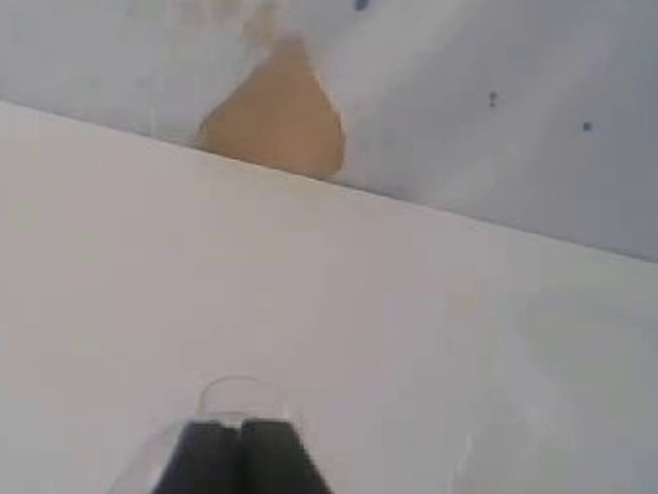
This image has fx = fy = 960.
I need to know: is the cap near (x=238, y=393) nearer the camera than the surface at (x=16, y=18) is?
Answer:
yep
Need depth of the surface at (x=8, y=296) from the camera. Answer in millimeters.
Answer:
471 mm
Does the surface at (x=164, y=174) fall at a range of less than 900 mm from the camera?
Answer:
yep
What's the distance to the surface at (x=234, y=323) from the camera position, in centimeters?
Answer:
50.9 cm
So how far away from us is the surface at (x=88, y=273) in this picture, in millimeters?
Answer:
510 mm
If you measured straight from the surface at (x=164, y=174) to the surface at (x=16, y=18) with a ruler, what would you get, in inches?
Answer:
6.4 in
